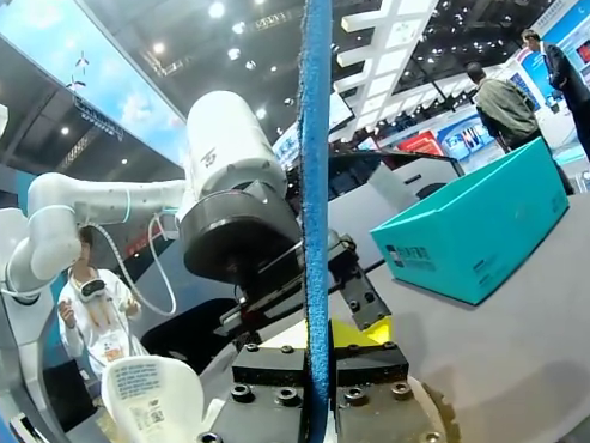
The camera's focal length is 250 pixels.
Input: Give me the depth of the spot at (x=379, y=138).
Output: approx. 7.010 m
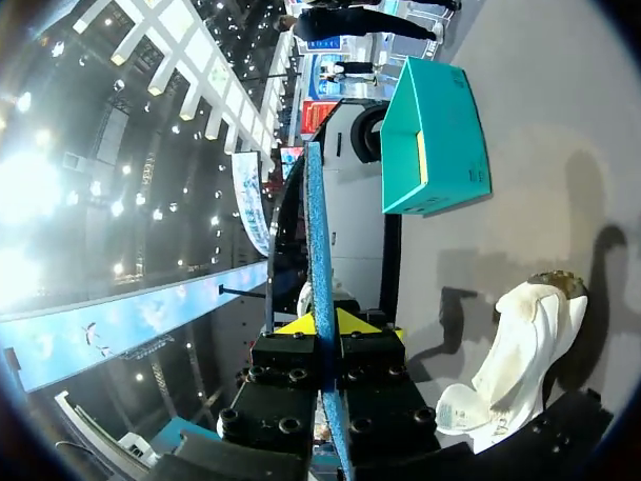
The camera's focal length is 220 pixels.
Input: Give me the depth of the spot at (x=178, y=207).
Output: approx. 5.386 m
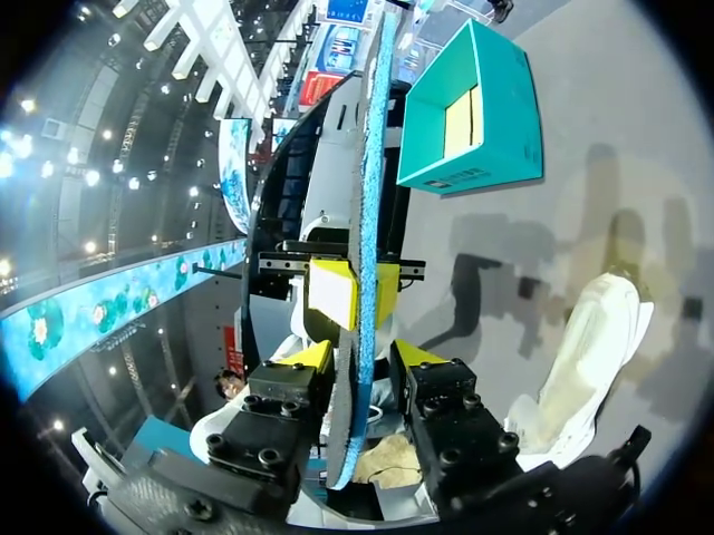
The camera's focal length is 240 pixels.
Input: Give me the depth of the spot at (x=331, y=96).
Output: approx. 2.280 m
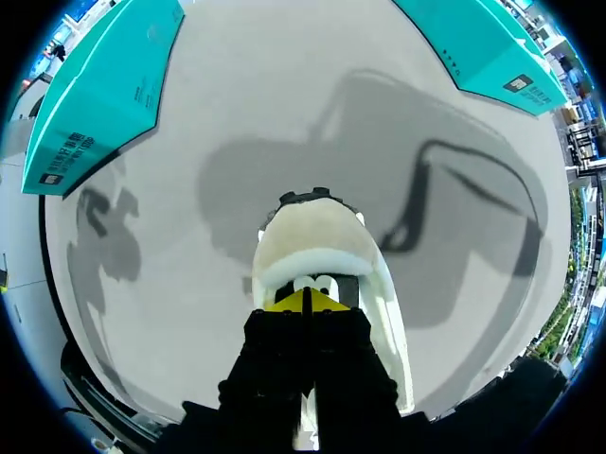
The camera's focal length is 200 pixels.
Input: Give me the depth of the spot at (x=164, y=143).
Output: approx. 0.180 m
